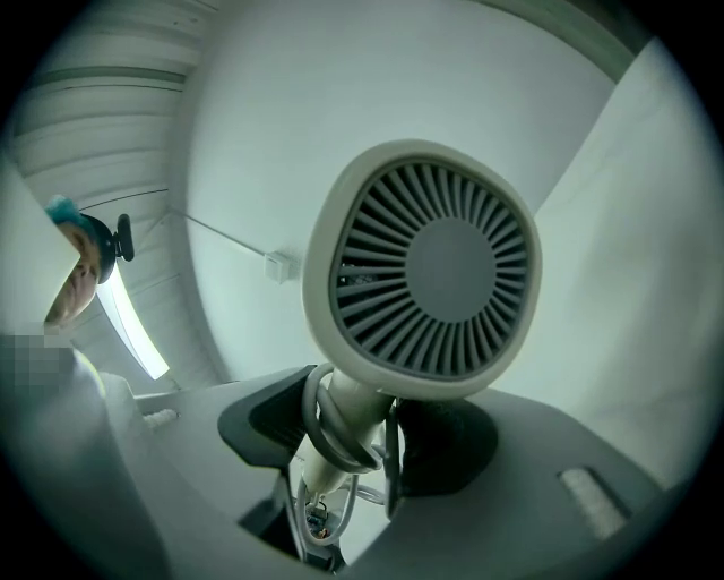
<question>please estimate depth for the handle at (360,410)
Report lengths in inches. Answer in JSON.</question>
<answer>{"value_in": 3.2}</answer>
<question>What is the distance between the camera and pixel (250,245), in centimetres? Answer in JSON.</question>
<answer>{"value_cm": 57.4}</answer>
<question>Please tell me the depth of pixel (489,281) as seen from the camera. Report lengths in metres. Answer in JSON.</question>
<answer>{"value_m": 0.065}</answer>
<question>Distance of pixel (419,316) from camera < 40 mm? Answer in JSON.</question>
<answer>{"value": false}</answer>
